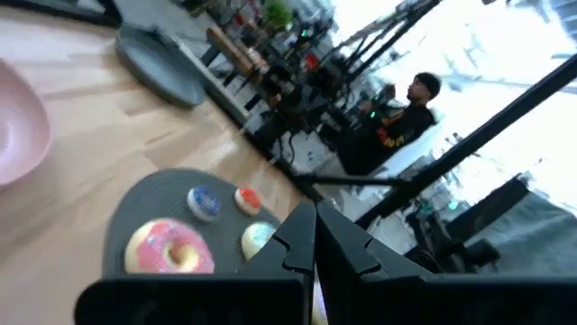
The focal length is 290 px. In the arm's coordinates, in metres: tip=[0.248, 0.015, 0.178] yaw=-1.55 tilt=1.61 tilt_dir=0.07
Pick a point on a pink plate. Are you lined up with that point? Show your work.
Pink plate: at (24, 125)
Going straight down, the gripper lands: below the image
Offset right in the image ≈ -0.179 m
Offset up in the image ≈ 0.157 m
Image right, in the arm's axes = (cos(yaw), sin(yaw)) = (cos(-1.55), sin(-1.55)) = (0.021, -1.000)
Image up, in the arm's axes = (-sin(yaw), cos(yaw)) = (1.000, 0.021)
Move = offset right × image right + offset up × image up = -0.179 × (0.021, -1.000) + 0.157 × (1.000, 0.021) = (0.153, 0.182) m
New position = tip + move = (0.248, 0.015) + (0.153, 0.182) = (0.401, 0.197) m
Length of the move = √(0.153² + 0.182²) = 0.238 m
Lined up (within 0.02 m)? 0.238 ≥ 0.02, so no
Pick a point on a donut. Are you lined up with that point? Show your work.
Donut: at (167, 249)
Going straight down, the gripper lands: below the image
Offset right in the image ≈ -0.013 m
Offset up in the image ≈ 0.132 m
Image right, in the arm's axes = (cos(yaw), sin(yaw)) = (cos(-1.55), sin(-1.55)) = (0.021, -1.000)
Image up, in the arm's axes = (-sin(yaw), cos(yaw)) = (1.000, 0.021)
Move = offset right × image right + offset up × image up = -0.013 × (0.021, -1.000) + 0.132 × (1.000, 0.021) = (0.132, 0.016) m
New position = tip + move = (0.248, 0.015) + (0.132, 0.016) = (0.380, 0.031) m
Length of the move = √(0.132² + 0.016²) = 0.133 m
Lined up (within 0.02 m)? 0.133 ≥ 0.02, so no
